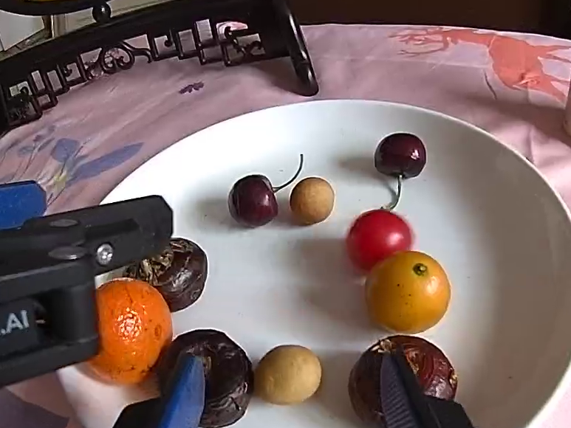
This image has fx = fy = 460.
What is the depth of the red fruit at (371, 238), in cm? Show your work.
Actual size ≈ 3.0 cm
Endpoints: (348, 251), (405, 221)
Apparent size = sqrt((405 - 348)^2 + (251 - 221)^2) = 64 px
Depth = focal length * actual size / apparent size = 460 * 3.0 / 64 = 21.6 cm
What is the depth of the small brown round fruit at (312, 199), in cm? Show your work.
Actual size ≈ 2.5 cm
Endpoints: (312, 177), (312, 223)
Apparent size = 223 - 177 = 46 px
Depth = focal length * actual size / apparent size = 460 * 2.5 / 46 = 25.0 cm
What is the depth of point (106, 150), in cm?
35.7
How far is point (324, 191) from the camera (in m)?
0.241
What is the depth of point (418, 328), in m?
0.179
